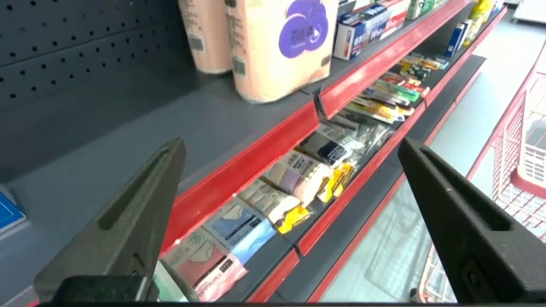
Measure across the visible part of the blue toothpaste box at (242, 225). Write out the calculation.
Real size ~ 11.6 cm
Opposite edges: (224, 245), (256, 210)
Size in the image = sqrt((256 - 224)**2 + (245 - 210)**2) = 47 px
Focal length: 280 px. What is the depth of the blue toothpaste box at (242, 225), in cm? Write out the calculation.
Depth = focal length * real size / size in the image = 280 * 11.6 / 47 = 69.1 cm
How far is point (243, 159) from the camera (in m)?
0.320
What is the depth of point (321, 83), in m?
0.419
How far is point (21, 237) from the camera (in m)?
0.253
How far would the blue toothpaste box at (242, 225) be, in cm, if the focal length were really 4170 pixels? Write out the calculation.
Depth = focal length * real size / size in the image = 4170 * 11.6 / 47 = 1029.2 cm
